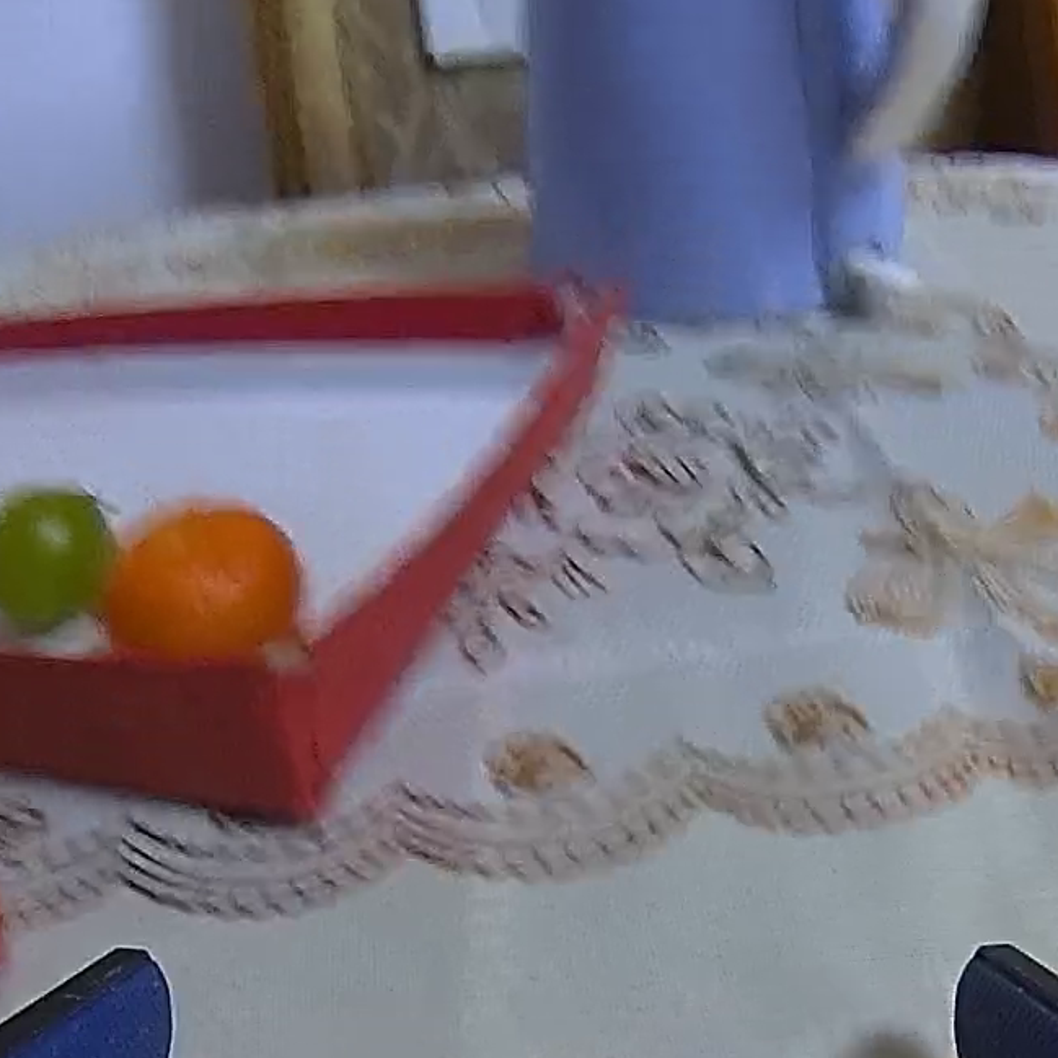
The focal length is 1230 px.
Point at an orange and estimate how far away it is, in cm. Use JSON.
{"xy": [212, 579], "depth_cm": 23.1}
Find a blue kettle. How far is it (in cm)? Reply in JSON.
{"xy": [727, 93], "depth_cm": 37.7}
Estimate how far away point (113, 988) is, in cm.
11.5
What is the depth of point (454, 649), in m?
0.257
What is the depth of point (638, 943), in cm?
18.5
